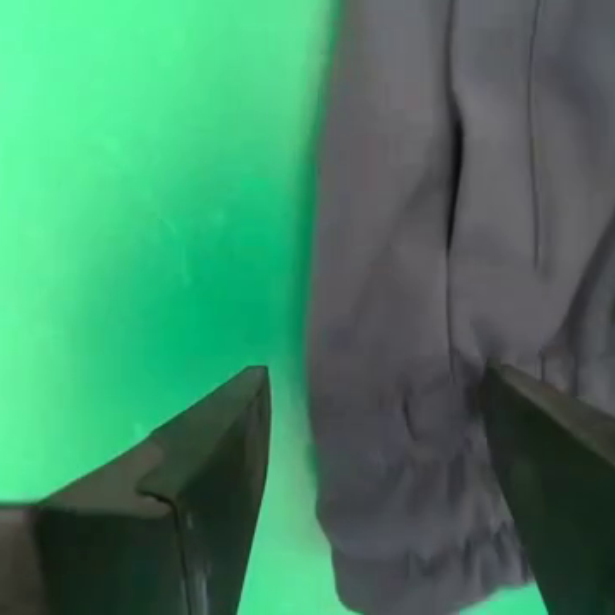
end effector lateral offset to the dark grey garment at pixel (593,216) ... 54 mm right
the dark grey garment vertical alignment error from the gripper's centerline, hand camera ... 30 mm up
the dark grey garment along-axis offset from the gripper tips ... 35 mm
